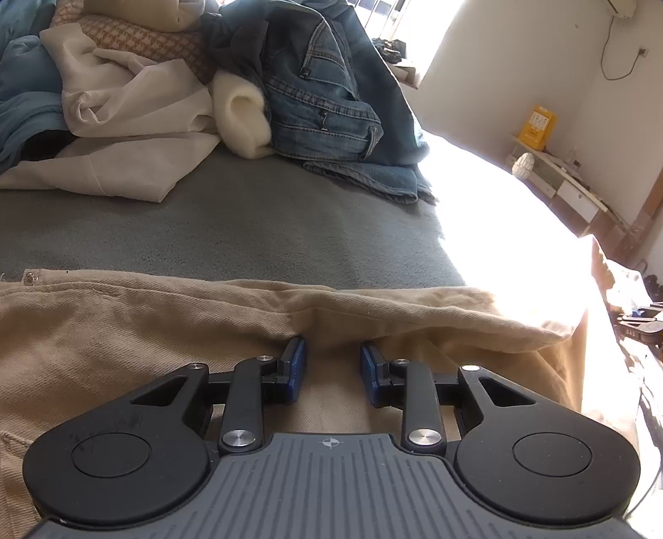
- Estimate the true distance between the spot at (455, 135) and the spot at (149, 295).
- 1.854 meters
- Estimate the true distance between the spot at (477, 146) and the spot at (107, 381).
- 1.975 meters
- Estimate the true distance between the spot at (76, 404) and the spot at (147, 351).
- 0.038 meters
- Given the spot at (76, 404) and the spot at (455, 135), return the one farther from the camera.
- the spot at (455, 135)
